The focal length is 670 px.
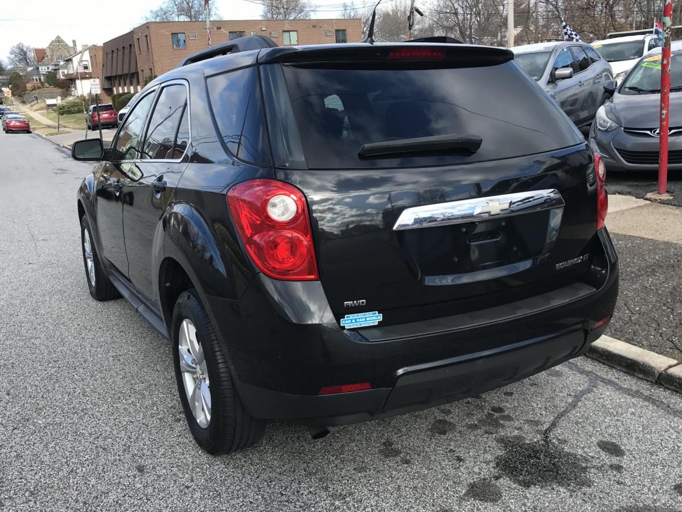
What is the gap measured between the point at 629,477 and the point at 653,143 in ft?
21.5

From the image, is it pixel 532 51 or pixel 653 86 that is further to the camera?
pixel 532 51

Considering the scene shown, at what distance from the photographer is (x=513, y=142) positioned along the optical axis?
2.87 metres

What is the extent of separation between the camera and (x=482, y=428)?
11.1 feet

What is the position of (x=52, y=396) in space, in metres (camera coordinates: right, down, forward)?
(-1.70, 0.83, 4.00)

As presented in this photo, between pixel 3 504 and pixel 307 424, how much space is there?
140 cm

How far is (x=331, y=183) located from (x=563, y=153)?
1134mm

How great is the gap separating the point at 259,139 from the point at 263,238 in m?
0.43

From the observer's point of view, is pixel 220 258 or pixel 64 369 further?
pixel 64 369

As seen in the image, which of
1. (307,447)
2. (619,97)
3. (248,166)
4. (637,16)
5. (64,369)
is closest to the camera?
(248,166)

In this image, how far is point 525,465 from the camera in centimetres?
302

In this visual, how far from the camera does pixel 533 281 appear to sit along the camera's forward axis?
2.84 metres

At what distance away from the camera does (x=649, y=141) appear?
8408mm

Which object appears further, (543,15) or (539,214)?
(543,15)

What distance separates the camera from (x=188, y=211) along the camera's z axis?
3.01 meters

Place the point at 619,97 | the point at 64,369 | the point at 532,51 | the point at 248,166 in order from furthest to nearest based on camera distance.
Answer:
the point at 532,51, the point at 619,97, the point at 64,369, the point at 248,166

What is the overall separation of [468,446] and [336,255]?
1.33 m

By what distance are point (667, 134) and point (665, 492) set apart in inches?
235

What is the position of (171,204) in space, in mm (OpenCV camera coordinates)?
(-805, -246, 3229)

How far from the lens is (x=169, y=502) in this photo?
9.42ft

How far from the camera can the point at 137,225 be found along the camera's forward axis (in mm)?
3920

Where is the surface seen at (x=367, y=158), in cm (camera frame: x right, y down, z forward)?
(10, -38, 260)

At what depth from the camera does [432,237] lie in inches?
102
